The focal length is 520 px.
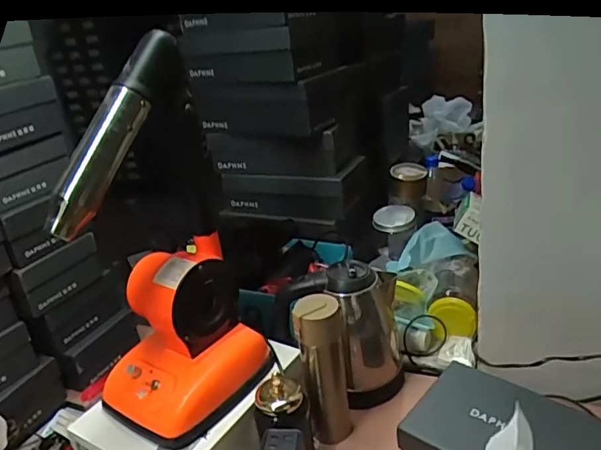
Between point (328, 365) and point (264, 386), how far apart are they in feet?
0.318

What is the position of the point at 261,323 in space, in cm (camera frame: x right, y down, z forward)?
(-7.3, 18.5, 98.5)

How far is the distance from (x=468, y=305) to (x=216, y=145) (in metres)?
0.615

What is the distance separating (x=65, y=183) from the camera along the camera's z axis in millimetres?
587

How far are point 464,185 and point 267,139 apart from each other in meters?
0.510

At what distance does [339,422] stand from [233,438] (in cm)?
16.9

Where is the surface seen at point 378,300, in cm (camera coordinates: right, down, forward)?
(12.9, 12.4, 86.5)

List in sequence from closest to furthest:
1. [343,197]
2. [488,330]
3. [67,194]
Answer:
[67,194] → [488,330] → [343,197]

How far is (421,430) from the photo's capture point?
0.679 m

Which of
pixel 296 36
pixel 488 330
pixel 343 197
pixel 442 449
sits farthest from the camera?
pixel 343 197

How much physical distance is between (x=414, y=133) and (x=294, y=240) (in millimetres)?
928

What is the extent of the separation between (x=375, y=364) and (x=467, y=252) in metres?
0.377

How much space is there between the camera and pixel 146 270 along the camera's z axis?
0.747 m

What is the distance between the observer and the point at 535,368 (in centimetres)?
78.7

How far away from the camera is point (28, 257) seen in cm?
87.3

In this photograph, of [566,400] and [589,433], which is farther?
[566,400]

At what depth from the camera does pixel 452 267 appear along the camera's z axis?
42.46 inches

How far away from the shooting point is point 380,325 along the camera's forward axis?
2.911ft

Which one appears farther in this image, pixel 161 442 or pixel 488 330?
pixel 488 330

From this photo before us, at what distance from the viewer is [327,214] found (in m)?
1.150

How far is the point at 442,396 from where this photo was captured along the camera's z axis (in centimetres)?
72.8

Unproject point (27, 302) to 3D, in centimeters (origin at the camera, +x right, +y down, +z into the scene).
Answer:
(-45.8, 12.9, 87.9)

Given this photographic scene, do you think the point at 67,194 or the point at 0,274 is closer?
the point at 67,194
